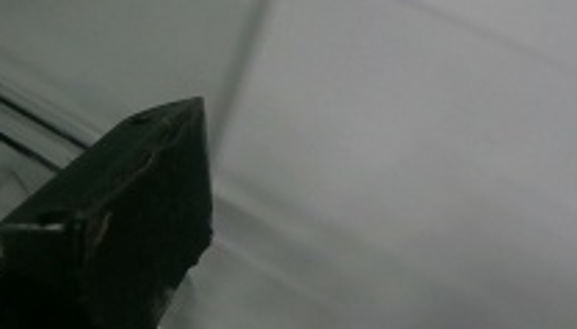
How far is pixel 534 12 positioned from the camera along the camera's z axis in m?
0.244

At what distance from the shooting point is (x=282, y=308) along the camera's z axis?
0.601 ft

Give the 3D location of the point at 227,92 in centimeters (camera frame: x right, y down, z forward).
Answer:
(-2.2, -2.7, 22.9)

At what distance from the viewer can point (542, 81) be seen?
22.3cm

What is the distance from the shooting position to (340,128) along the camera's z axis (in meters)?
0.217

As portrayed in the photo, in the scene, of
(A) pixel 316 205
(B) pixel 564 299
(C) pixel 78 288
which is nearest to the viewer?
(C) pixel 78 288

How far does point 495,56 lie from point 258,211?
0.373ft

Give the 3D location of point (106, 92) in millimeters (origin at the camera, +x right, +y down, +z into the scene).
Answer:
(-65, -27, 233)

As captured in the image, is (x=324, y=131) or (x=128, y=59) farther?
(x=128, y=59)

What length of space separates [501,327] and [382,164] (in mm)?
66

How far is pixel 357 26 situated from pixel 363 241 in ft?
0.320

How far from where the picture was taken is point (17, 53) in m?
0.246

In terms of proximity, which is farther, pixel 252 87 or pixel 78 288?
pixel 252 87

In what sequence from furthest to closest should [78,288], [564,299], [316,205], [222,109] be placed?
[222,109] → [316,205] → [564,299] → [78,288]

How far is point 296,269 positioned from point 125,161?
0.118 metres

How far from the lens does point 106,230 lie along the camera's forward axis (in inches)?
2.79

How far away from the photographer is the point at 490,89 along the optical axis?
223 millimetres

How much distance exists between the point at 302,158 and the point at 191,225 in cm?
12.1

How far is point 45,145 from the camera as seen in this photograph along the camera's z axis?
0.725 ft

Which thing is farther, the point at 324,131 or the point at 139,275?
the point at 324,131

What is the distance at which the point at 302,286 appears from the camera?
18.7 centimetres

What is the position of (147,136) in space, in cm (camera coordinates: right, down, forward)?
(-1.8, -0.4, 8.4)
